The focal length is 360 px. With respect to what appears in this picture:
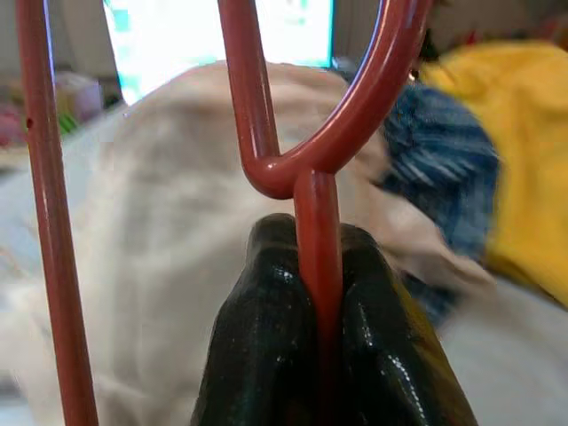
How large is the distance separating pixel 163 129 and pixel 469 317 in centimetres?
17.8

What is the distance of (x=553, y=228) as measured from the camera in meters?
0.19

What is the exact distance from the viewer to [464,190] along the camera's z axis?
0.22 m

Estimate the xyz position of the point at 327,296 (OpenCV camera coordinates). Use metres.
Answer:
(0.007, 0.015, 0.063)

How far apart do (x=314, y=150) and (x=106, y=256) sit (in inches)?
4.59

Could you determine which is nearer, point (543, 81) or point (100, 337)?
point (100, 337)

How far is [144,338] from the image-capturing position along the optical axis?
0.450 feet

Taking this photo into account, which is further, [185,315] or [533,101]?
[533,101]

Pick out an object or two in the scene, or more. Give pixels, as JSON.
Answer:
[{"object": "hanger", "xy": [315, 223]}]

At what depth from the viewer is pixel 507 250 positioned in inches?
7.94

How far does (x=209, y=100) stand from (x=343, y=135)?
0.13m

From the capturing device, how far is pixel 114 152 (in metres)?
0.16

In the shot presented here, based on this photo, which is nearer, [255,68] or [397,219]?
[255,68]

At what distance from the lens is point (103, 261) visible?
0.14 metres

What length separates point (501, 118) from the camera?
0.22m

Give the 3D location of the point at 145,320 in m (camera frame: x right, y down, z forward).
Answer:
(-0.055, 0.042, 0.139)

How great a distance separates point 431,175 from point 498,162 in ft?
0.12

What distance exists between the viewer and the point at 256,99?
7.7 centimetres
